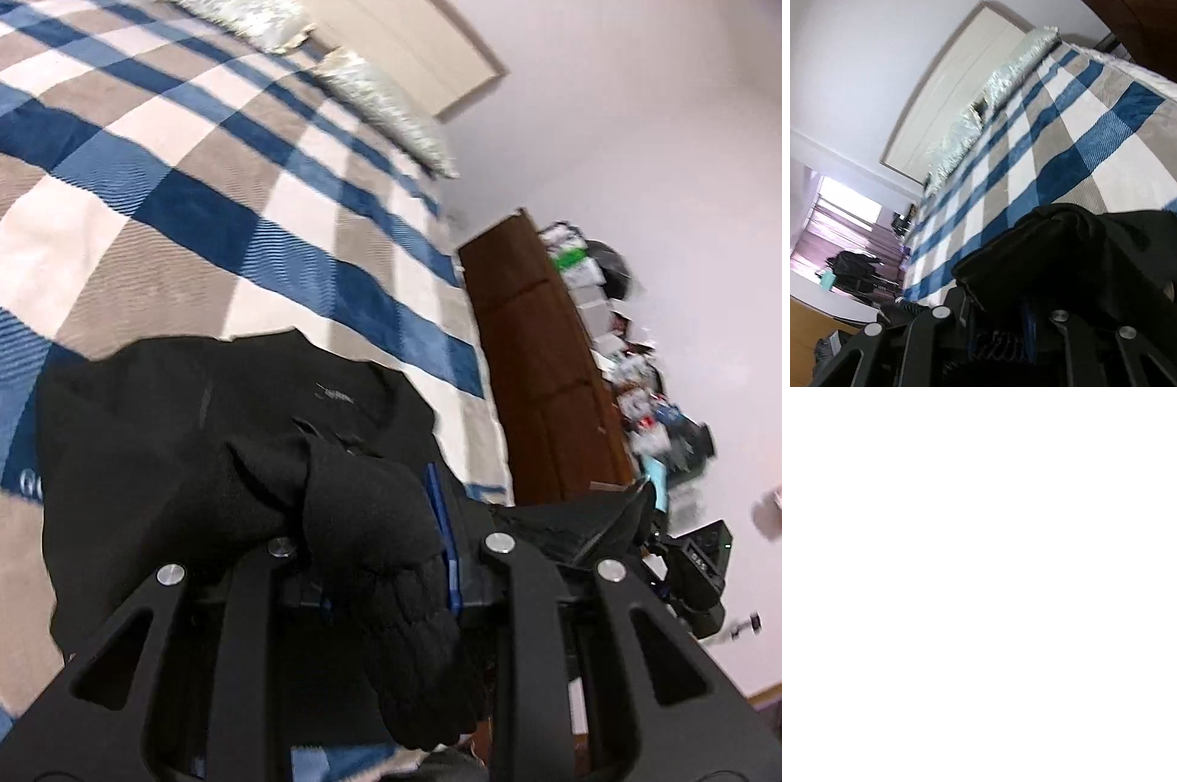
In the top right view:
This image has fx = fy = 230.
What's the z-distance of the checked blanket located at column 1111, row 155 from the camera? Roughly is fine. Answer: 0.40 m
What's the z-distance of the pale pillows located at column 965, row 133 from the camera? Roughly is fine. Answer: 1.58 m
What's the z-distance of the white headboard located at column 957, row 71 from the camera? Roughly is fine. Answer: 1.55 m
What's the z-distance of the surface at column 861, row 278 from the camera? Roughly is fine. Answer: 2.53 m
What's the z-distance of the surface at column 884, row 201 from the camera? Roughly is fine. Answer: 2.47 m
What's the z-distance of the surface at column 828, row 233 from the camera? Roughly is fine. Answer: 3.73 m
